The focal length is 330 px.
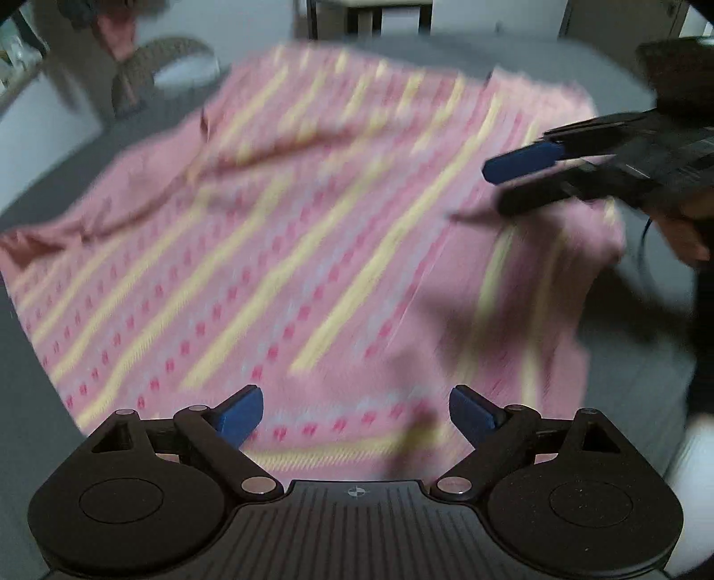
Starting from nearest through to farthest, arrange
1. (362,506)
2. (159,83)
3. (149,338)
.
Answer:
(362,506) → (149,338) → (159,83)

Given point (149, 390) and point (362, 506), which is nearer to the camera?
point (362, 506)

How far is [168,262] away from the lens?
24.2 centimetres

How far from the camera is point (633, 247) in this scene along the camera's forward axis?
264 millimetres

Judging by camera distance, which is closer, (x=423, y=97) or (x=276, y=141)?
(x=276, y=141)

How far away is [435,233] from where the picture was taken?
0.252m

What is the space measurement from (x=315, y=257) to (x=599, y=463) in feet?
0.724

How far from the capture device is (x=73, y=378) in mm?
196

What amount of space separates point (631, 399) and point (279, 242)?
316mm

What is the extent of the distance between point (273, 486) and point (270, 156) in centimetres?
30.4

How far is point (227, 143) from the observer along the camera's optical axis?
0.287 m

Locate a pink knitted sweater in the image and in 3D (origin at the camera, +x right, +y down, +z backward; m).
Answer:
(286, 250), at (-0.054, -0.044, -0.247)

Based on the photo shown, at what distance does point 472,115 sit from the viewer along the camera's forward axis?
1.102ft

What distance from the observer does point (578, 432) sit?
7.1 cm

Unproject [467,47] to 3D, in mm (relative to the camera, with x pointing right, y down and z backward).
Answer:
(205, -484, -453)

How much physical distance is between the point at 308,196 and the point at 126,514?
0.864 feet

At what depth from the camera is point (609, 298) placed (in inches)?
9.24

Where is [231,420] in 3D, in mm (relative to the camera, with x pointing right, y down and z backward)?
(-45, 40, -111)

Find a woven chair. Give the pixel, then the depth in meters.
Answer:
(158, 64), 0.950 meters
